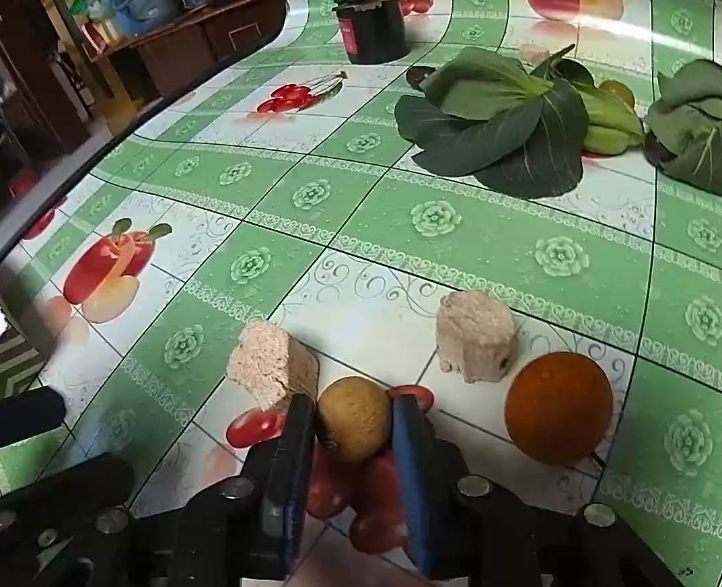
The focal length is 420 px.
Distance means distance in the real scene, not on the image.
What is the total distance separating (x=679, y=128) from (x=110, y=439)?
0.315 m

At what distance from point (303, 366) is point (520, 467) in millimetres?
79

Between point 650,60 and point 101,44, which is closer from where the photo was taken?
point 650,60

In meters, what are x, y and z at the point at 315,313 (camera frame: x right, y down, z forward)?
(-0.018, 0.008, 0.165)

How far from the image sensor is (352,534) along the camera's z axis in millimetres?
110

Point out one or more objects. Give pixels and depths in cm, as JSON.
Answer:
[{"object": "orange", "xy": [558, 408], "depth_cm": 9.4}, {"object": "small brown round fruit", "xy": [354, 418], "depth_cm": 11.3}, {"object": "tabletop", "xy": [477, 243], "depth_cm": 16.9}, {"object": "beige chunk", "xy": [272, 364], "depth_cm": 13.2}]

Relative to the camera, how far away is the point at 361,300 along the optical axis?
0.540ft

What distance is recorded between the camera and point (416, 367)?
0.141 metres

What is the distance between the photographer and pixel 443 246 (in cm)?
17.3

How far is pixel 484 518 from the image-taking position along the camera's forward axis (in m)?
0.068

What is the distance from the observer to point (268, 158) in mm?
251

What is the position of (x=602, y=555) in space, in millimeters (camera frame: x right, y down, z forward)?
(44, 46, 54)

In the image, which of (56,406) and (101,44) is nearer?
(56,406)

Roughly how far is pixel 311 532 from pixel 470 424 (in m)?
0.060

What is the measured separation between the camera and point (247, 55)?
1.441 feet

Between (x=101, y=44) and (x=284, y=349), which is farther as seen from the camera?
(x=101, y=44)

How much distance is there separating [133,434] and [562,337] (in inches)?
6.75

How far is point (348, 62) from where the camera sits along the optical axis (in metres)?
0.344
